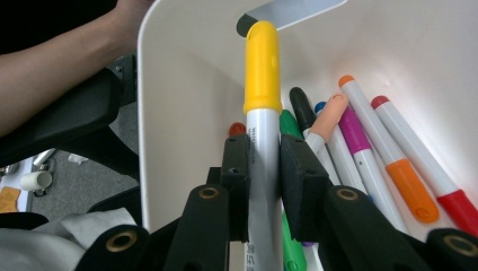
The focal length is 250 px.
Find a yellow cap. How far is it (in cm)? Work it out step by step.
Pixel: (263, 78)
Opposite edges: (246, 67), (278, 66)
Size in pixels = √((278 - 246)² + (67 - 66)²) = 32 px
True size ≈ 1.5 cm
Depth = focal length × true size / size in pixels = 250 × 1.5 / 32 = 11.7 cm
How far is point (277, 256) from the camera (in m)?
0.08
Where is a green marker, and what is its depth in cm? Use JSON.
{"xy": [294, 256], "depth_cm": 17.8}
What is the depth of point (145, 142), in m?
0.10
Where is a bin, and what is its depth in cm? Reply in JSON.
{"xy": [400, 43], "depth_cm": 19.4}
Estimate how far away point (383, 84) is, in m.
0.22
